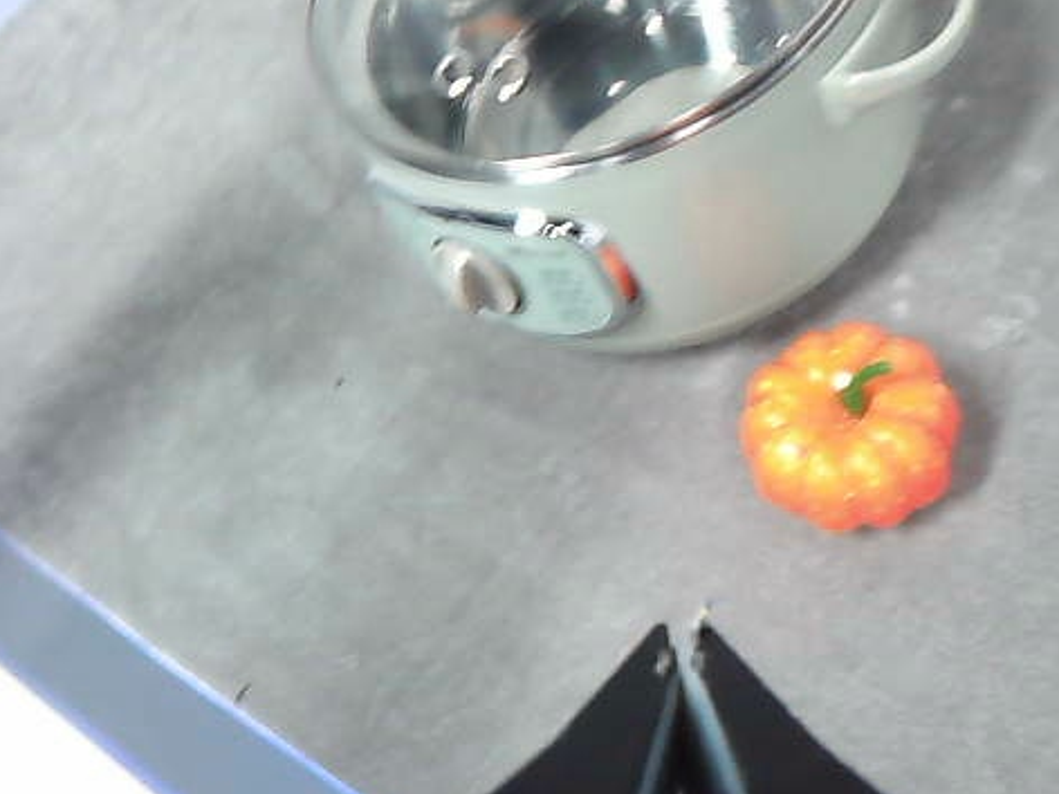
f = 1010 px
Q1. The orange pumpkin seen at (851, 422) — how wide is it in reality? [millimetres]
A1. 77 mm

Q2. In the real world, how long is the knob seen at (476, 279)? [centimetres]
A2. 4.0 cm

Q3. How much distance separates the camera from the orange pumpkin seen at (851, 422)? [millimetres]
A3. 373 mm

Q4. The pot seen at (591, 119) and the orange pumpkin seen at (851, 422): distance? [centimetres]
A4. 26.2 cm

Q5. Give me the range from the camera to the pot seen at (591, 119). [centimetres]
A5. 54.1 cm

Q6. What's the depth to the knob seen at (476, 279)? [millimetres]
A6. 399 mm

